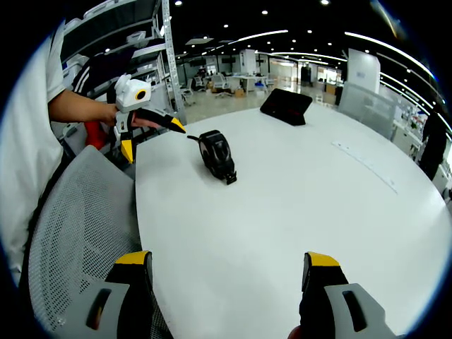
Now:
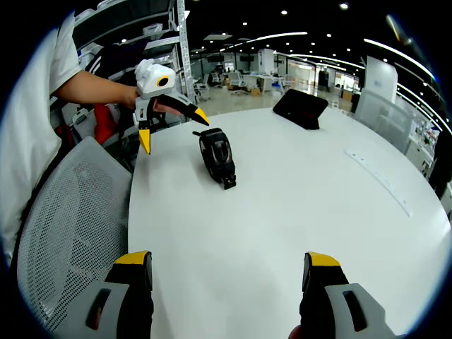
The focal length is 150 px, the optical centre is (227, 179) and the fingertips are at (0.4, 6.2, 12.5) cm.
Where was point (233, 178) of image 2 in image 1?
[234, 173]
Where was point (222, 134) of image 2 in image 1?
[220, 135]
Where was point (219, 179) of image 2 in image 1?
[222, 175]
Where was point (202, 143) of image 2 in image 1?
[203, 144]
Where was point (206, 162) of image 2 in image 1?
[207, 161]
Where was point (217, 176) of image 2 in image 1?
[219, 173]
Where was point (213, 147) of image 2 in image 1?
[214, 147]
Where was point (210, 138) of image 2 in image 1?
[210, 139]
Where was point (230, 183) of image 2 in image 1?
[231, 178]
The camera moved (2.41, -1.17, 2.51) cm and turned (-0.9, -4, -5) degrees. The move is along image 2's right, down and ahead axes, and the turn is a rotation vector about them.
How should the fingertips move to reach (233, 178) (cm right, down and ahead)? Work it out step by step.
Same point in image 1: (234, 173)
Lens distortion: small
With the camera's turn undone = (234, 173) rotated by (0.9, 4, 5) degrees = (245, 172)
Shift in x = 245 - 233 = 12 px
Pixels from centre = 245 - 227 = 18 px
Depth = (focal length × move right - pixels from centre × move ahead) / shift = (150 × 2.41 - 18 × 2.51) / 12 = (361.5 - 45.18) / 12 = 316.32 / 12 = 26.4 cm
Right of the camera = (x - centre x) × depth / focal length = (233 - 227) × 26.4 / 150 = 1.1 cm
Down from the camera = (y - centre y) × depth / focal length = (178 - 179) × 26.4 / 150 = -0.2 cm
From the fingertips = (right, down, depth) - fingertips = (1.1, -0.2, 26.4) - (0.4, 6.2, 12.5) = (0.7, -6.4, 13.9) cm
Is that point where the fingertips would close? no
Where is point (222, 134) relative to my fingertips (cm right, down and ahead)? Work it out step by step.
Same point in image 1: (220, 135)
Lens distortion: too large to triangulate
Depth ≈ 26.1 cm
Right of the camera ≈ -1.0 cm
Down from the camera ≈ -8.2 cm
From the fingertips = (right, down, depth) - fingertips = (-1.0, -8.2, 26.1) - (0.4, 6.2, 12.5) = (-1.4, -14.4, 13.6) cm
Is that point where the fingertips would close? no
